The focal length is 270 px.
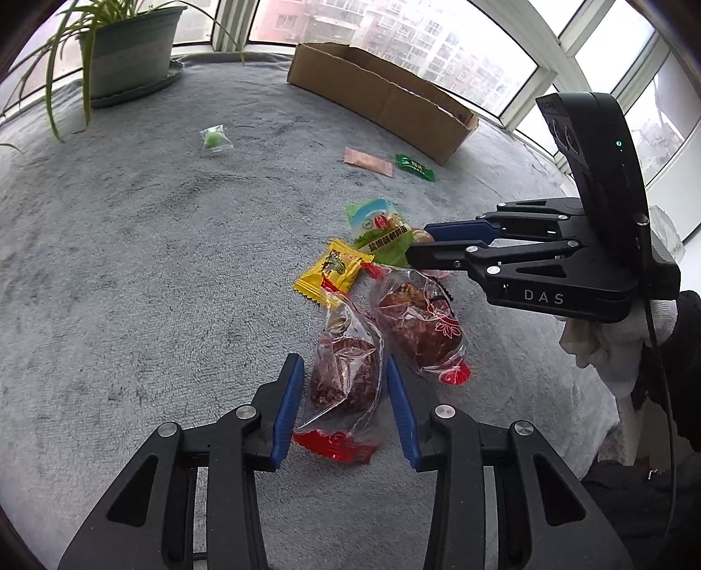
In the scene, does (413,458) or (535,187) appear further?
(535,187)

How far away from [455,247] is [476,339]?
0.235ft

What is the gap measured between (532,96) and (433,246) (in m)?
0.930

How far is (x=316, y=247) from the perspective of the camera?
165 mm

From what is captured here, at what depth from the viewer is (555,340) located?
0.218m

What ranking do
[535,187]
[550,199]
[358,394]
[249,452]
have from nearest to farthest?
[249,452]
[358,394]
[550,199]
[535,187]

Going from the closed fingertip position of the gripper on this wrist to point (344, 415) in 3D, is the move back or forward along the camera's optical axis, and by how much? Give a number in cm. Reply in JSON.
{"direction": "back", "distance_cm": 2.3}

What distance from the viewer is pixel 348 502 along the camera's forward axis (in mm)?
100

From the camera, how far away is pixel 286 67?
320 mm

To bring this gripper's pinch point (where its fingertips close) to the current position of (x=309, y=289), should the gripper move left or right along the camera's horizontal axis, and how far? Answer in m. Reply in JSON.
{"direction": "left", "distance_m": 0.019}

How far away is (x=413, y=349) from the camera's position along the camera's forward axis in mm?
129

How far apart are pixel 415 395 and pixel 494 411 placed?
0.366 feet

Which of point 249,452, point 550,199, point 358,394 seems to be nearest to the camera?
point 249,452

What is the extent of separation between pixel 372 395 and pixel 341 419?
0.056ft

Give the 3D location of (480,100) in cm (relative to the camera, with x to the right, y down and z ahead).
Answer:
(42.4, -59.9, 61.0)

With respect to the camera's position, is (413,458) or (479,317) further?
(479,317)

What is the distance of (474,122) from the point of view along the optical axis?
0.301 metres

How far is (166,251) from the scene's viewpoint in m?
0.128

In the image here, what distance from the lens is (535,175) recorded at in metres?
0.544

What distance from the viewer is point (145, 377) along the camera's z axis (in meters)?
0.096

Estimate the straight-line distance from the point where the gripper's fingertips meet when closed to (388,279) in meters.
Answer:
0.053

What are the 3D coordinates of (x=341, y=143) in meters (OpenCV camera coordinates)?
(-0.004, -0.147, 0.238)

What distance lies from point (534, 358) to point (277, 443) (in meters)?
0.225

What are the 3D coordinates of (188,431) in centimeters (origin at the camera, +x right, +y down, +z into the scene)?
(-5.1, 4.5, 6.8)

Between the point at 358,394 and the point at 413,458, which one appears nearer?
the point at 413,458

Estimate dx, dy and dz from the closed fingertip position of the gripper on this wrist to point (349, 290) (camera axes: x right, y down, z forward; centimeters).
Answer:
(0.3, -3.5, 2.4)
